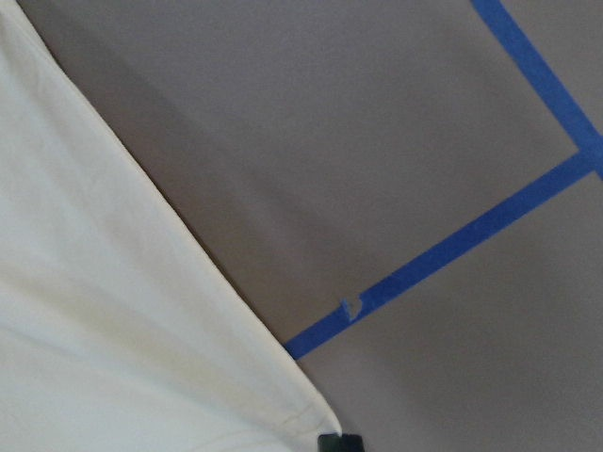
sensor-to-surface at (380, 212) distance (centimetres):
20.3
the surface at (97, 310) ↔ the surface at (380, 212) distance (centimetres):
14.8
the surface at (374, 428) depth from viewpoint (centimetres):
20.5
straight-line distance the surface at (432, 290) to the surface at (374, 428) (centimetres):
7.1
